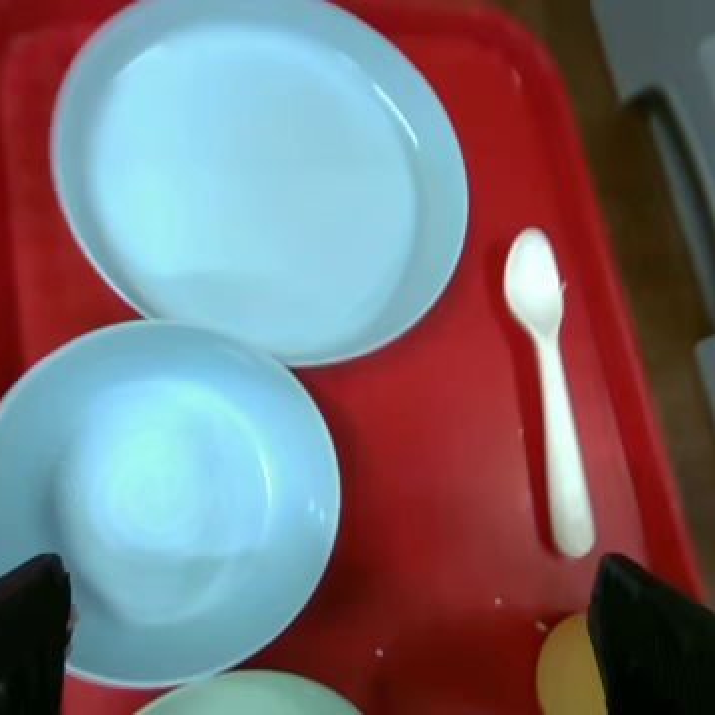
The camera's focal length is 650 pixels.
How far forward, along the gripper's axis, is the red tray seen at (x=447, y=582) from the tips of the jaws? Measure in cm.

14.0

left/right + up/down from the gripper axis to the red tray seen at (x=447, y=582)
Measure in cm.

right 4.9, down 14.0

